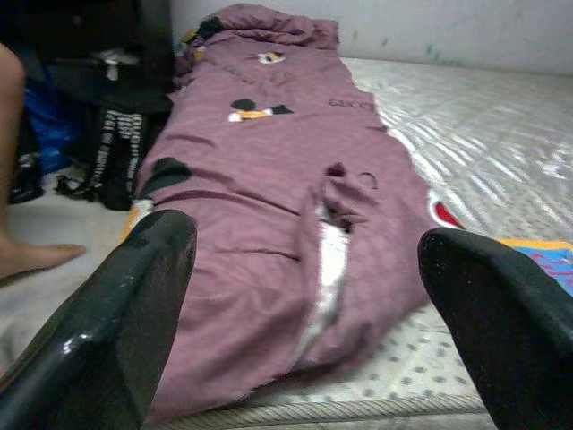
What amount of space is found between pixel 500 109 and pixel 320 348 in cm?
100.0

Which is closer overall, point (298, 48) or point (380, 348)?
point (380, 348)

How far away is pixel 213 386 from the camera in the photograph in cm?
23.4

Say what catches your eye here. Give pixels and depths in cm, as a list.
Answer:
- blanket (268, 180): 49.7 cm

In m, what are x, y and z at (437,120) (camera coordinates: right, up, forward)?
(0.351, 0.221, 0.859)

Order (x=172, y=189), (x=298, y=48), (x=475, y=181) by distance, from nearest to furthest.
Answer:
(x=172, y=189)
(x=475, y=181)
(x=298, y=48)

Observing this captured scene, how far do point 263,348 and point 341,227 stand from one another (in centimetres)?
13.6

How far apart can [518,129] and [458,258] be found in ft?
3.09

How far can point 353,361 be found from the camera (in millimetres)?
272

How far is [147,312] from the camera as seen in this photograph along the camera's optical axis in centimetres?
6.7

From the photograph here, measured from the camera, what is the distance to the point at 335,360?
0.857ft

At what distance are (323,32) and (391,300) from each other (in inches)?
47.27

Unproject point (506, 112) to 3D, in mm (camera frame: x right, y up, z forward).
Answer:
(581, 271, 969)

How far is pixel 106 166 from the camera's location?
3.469 feet

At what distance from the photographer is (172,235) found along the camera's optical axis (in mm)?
85

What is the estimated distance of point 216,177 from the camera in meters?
0.48

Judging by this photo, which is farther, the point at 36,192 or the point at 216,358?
the point at 36,192

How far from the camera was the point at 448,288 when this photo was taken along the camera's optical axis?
8.8 centimetres
